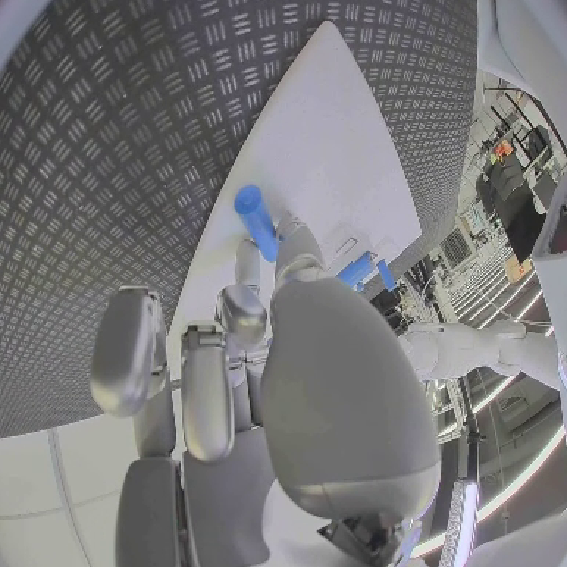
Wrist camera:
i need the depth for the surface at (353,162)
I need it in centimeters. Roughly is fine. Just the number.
12
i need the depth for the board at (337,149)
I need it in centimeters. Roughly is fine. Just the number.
11
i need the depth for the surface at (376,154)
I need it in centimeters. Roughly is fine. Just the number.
12
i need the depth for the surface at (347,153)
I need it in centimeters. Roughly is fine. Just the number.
11
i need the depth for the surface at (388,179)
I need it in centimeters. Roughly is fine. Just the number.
15
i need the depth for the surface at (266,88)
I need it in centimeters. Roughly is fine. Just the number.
7
